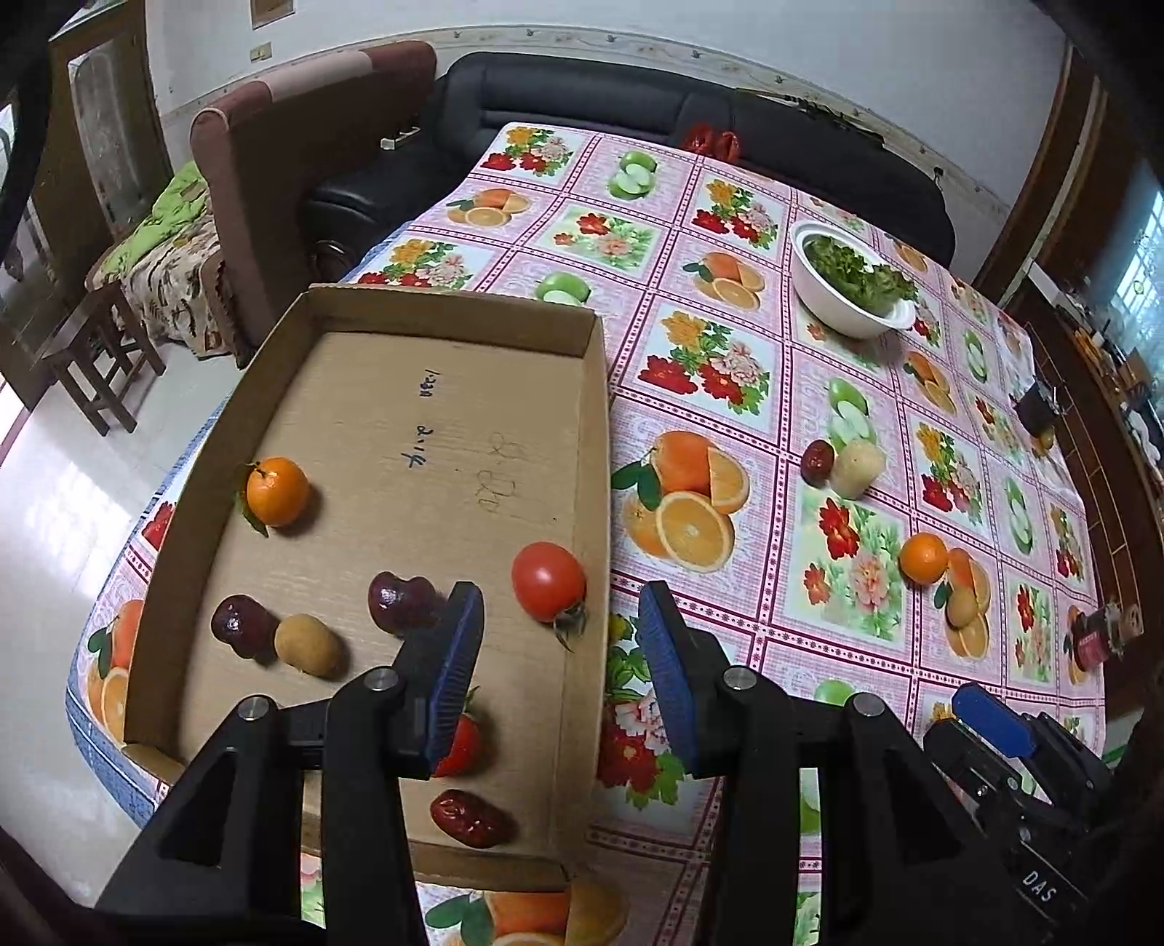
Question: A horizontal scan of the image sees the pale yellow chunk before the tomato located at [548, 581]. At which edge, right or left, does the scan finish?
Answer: Left

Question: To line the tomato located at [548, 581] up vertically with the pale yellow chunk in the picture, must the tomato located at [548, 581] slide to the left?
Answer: No

